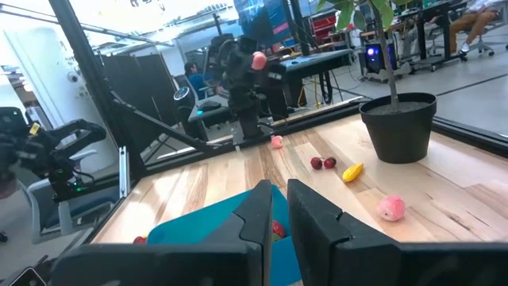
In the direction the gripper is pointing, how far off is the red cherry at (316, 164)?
Around 37.0 centimetres to go.
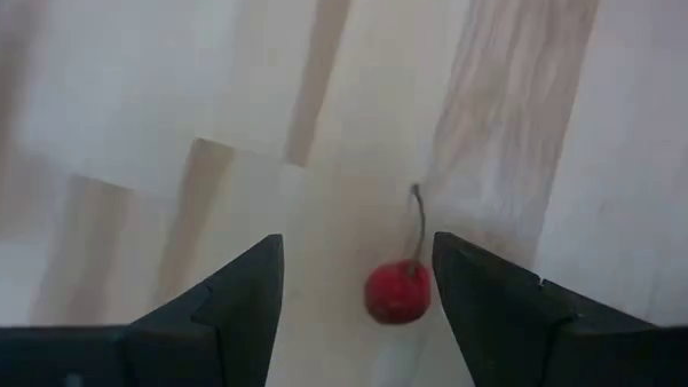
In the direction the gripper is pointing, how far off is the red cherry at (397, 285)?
Around 0.9 centimetres to go.
